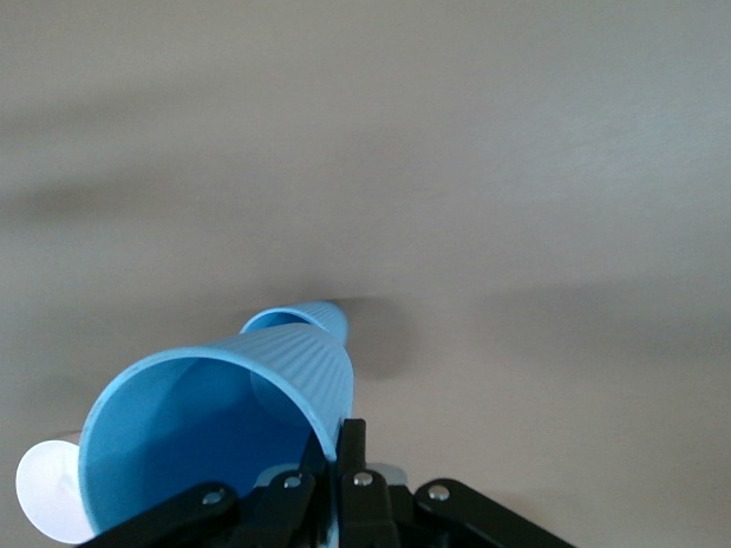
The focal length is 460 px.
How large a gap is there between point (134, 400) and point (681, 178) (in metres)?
0.440

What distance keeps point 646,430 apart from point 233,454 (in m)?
0.393

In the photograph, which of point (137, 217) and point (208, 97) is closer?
point (208, 97)

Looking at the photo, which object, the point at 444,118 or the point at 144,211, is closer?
the point at 444,118

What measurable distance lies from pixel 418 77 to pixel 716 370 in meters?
0.376

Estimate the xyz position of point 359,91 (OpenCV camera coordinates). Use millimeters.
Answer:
(-5, -170, 426)

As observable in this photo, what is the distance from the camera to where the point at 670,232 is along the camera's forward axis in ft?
1.297

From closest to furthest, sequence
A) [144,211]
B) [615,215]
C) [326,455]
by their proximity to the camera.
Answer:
[326,455] < [615,215] < [144,211]

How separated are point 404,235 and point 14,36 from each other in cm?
45.8

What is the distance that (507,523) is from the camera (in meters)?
0.097

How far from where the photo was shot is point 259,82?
43.9cm

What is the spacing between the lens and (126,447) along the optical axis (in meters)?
0.157

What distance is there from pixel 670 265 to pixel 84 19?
61.1cm

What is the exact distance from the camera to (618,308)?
1.348 ft

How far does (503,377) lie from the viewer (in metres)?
0.437

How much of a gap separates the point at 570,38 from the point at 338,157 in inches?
8.96

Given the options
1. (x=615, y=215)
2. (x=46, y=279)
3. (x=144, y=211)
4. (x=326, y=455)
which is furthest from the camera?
(x=46, y=279)

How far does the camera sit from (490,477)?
1.484 ft

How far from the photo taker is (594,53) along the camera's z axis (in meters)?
0.388

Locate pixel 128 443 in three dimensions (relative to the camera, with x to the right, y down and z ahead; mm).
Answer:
(-82, 59, 157)

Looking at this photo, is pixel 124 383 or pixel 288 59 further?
pixel 288 59

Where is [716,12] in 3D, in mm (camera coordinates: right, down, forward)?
(286, -213, 369)

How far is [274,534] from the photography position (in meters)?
0.090
